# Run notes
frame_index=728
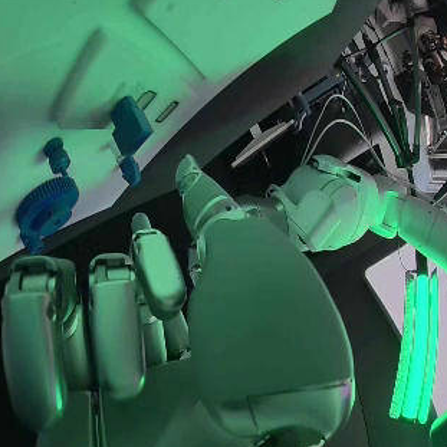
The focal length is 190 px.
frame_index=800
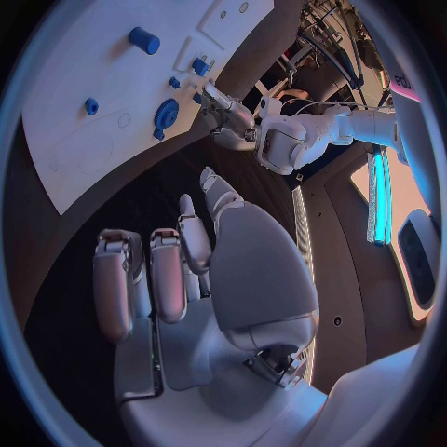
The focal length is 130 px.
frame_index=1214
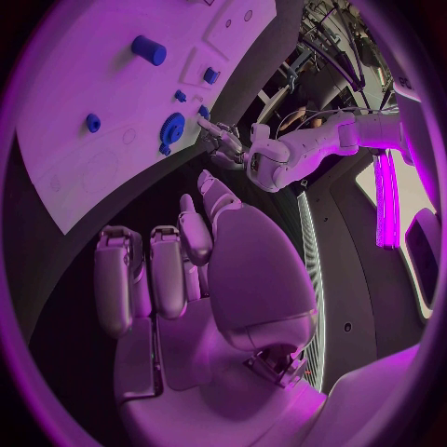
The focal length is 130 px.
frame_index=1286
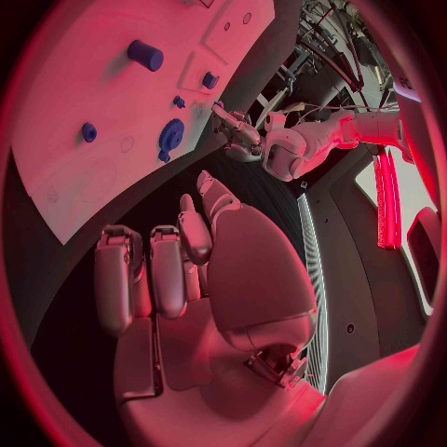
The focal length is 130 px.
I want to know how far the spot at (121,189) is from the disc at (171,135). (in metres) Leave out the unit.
0.127

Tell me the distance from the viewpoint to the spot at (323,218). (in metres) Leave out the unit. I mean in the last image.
1.759

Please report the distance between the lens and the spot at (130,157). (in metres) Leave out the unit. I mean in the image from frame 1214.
0.175

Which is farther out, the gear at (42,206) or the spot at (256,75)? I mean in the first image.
spot at (256,75)

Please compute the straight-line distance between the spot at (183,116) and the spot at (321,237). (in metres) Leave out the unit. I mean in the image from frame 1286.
2.207

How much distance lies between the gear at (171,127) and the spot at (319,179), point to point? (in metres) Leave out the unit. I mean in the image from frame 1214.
3.385

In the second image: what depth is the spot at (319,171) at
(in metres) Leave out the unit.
2.327

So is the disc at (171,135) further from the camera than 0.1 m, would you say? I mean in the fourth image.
yep

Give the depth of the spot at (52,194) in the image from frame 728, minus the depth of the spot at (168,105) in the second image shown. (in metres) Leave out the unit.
-0.079

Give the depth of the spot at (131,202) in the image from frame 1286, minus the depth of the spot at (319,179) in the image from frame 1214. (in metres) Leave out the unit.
-2.140

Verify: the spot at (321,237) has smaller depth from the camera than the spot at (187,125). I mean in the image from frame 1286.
nope

